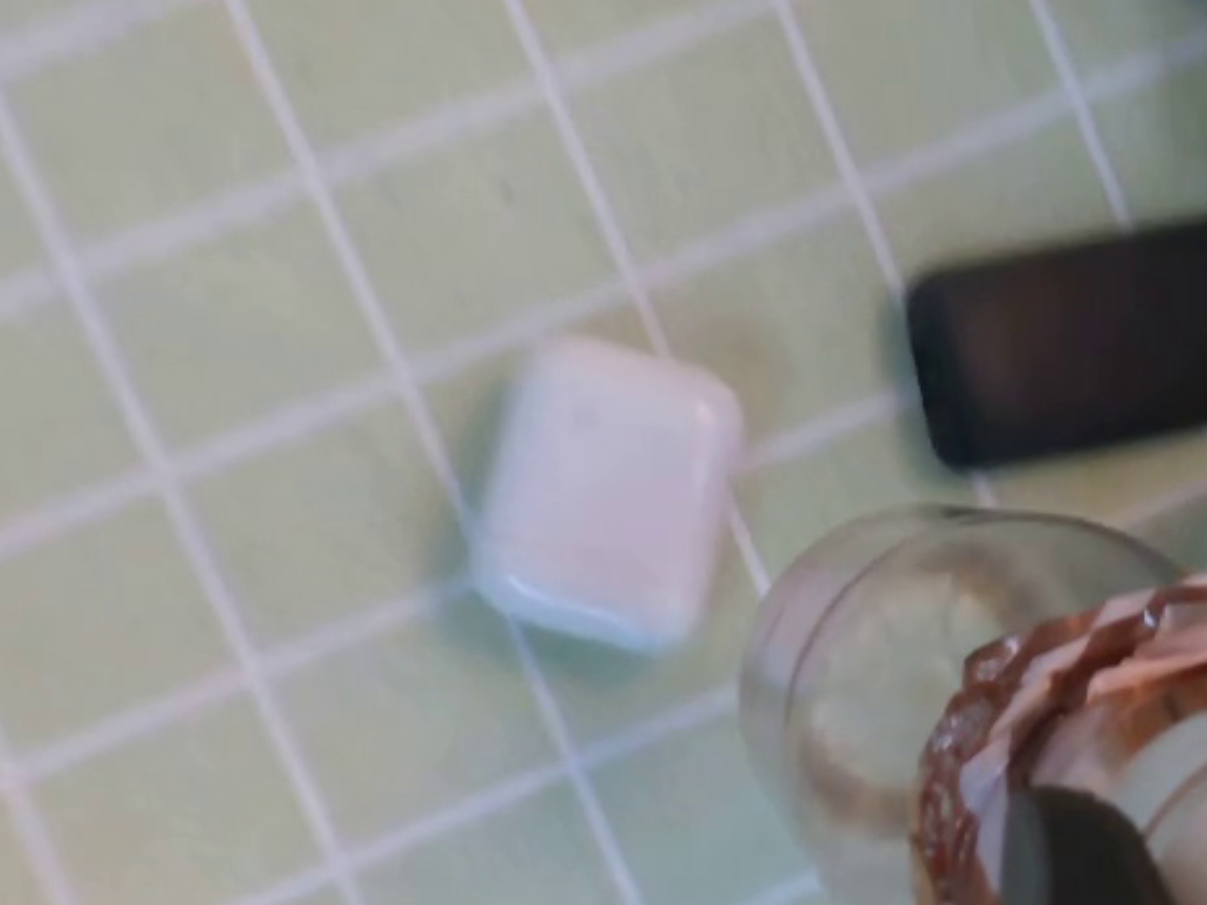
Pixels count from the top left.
Question: Judging by the image, how wide do you think the small white case at (621, 439) is? (Unit: cm) Round it. Spell it out.
Answer: four centimetres

